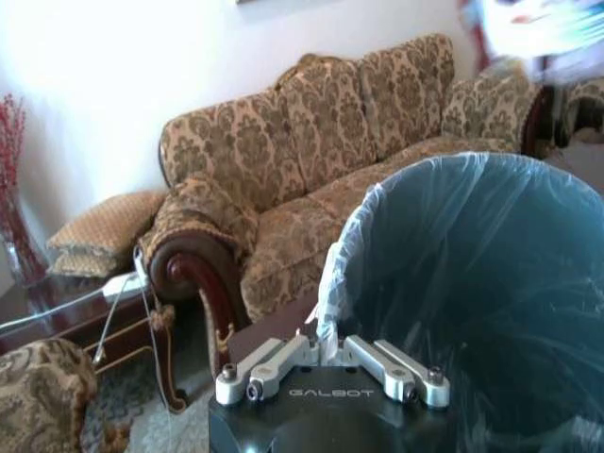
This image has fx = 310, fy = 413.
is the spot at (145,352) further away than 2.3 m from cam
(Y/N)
N
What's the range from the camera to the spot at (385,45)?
roughly 2.35 m
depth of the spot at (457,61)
roughly 2.60 m
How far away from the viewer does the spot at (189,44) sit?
roughly 1.89 m
